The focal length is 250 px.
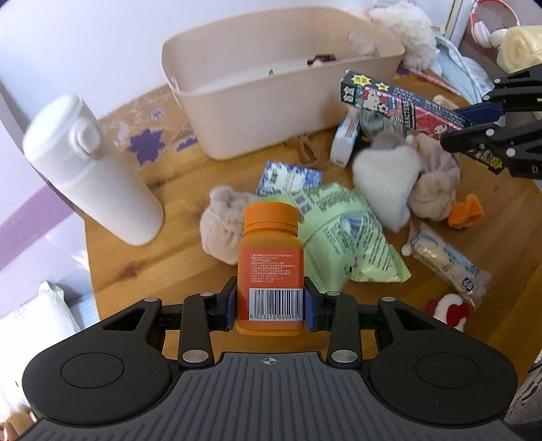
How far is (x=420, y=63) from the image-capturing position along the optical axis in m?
0.325

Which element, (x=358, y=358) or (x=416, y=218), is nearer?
(x=358, y=358)

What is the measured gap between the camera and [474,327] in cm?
16.6

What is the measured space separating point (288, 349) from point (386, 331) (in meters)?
0.129

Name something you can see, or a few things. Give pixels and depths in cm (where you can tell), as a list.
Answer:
- orange pill bottle (270,268): 12.3 cm
- green bag (352,237)
- cluttered counter (136,268)

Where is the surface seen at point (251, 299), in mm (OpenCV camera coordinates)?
(-10, 35, 119)

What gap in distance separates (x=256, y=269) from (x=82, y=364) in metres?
0.090

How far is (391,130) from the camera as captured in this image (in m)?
0.220

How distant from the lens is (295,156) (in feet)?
0.908

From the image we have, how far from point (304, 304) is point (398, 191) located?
0.456 feet

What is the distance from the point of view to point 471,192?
224mm

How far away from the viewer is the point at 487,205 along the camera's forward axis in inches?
8.23

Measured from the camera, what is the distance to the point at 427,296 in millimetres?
196

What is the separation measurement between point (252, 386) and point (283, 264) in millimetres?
76

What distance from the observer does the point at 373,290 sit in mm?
210

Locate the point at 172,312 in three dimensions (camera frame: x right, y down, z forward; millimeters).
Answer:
(-41, 34, 92)

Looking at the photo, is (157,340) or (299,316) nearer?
(157,340)

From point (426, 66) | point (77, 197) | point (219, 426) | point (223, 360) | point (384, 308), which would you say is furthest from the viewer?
point (426, 66)
